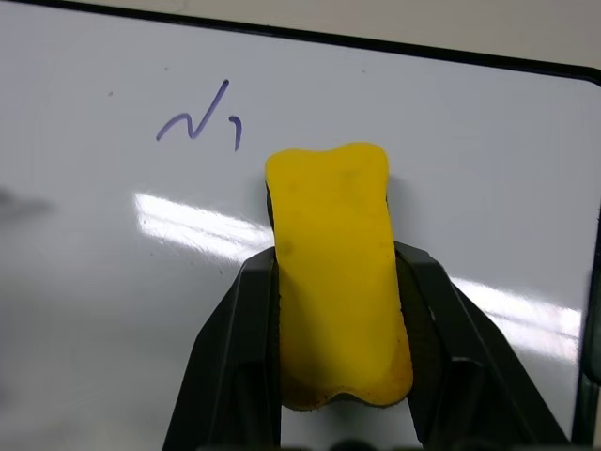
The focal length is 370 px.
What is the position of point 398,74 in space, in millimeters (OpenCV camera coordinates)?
(37, -54, 132)

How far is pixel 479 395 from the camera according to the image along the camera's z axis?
6.2 centimetres

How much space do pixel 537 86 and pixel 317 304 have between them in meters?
0.108

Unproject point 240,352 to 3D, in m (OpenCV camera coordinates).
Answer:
(-0.009, 0.022, 0.063)

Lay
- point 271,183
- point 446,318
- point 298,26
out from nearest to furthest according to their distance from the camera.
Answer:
point 446,318 → point 271,183 → point 298,26

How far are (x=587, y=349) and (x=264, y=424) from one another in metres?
0.089

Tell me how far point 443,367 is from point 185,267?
0.273 feet

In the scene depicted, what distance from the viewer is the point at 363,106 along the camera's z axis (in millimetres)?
129

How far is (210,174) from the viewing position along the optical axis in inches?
5.08

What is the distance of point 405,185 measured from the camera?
0.118m

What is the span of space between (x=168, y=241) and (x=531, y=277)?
0.111 metres

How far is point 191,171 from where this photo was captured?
0.130m

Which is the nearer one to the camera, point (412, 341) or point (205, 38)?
point (412, 341)

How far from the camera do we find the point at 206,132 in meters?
0.134

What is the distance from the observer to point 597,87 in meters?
0.122

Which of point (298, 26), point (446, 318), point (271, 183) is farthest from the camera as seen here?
point (298, 26)

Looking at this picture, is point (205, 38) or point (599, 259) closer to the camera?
point (599, 259)

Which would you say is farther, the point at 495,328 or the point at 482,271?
the point at 482,271

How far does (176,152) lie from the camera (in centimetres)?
13.3

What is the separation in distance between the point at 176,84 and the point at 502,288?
0.133 meters

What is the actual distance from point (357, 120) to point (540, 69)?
0.066 meters

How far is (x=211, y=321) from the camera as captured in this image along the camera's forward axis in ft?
0.233

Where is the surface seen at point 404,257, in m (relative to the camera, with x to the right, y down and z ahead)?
(0.026, 0.008, 0.089)
